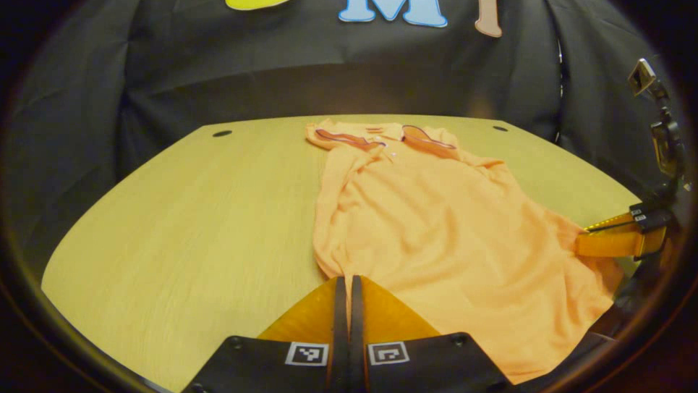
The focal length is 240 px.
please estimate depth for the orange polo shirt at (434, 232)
I'd estimate 23.3 cm.

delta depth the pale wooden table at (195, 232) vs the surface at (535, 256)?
By about 5.7 cm.

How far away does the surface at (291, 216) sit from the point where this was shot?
Around 27.0 cm.

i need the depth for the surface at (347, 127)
It's roughly 56.2 cm from the lens.

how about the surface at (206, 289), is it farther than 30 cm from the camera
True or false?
false

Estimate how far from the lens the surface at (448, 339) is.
Around 6.7 cm.

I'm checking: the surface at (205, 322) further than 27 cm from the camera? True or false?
false

